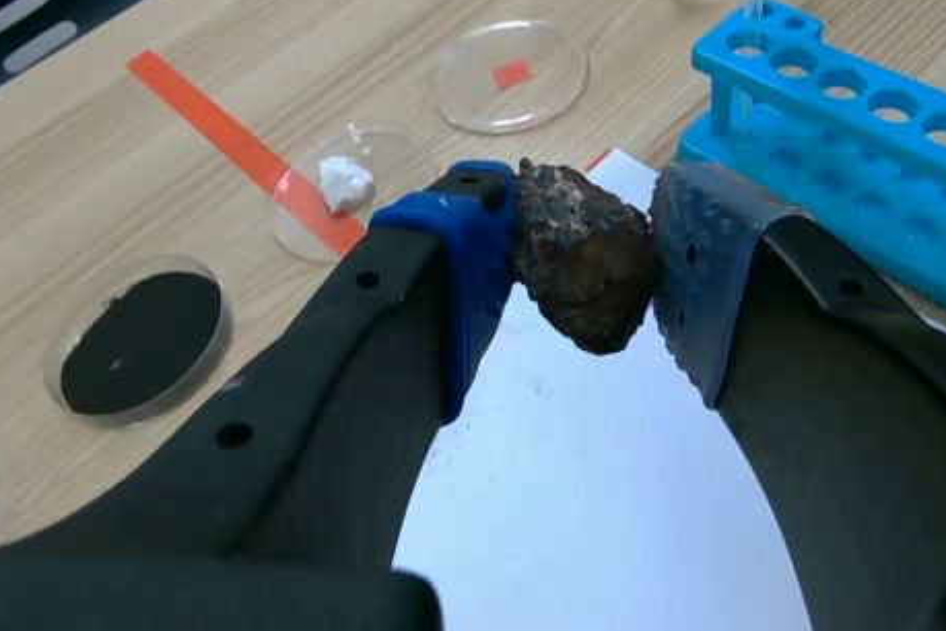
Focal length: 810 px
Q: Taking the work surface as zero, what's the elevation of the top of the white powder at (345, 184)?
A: 1.6 centimeters
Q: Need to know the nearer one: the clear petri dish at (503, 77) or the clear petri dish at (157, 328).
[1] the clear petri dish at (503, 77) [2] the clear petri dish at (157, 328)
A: [2] the clear petri dish at (157, 328)
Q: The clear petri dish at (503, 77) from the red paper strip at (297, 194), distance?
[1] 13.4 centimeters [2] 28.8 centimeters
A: [1] 13.4 centimeters
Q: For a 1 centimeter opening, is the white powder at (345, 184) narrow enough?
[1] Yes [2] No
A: [2] No
